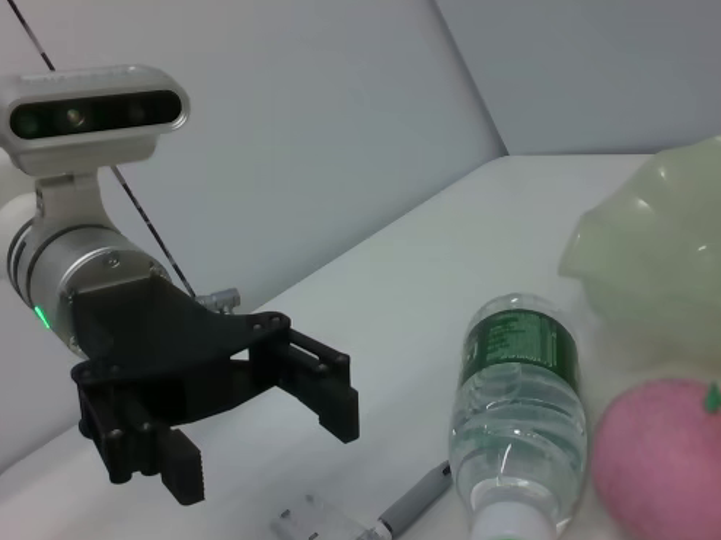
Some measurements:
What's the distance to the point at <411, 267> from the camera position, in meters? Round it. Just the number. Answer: 0.76
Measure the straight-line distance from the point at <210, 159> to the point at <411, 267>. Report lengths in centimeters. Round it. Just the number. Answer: 23
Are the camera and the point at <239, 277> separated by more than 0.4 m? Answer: yes
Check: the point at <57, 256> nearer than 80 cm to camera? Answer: yes
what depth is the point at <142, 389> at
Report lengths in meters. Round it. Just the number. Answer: 0.31
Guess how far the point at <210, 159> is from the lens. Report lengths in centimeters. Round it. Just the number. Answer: 85
